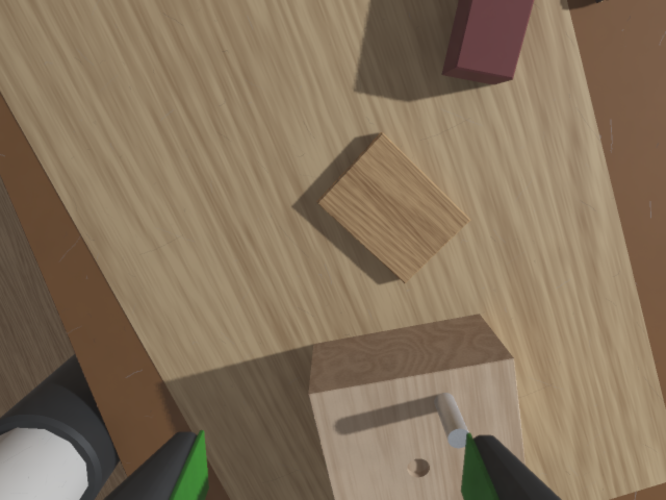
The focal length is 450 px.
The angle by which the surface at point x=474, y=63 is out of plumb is 90°.
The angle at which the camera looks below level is 75°.
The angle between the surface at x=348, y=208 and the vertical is 90°.
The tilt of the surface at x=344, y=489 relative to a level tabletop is 0°.
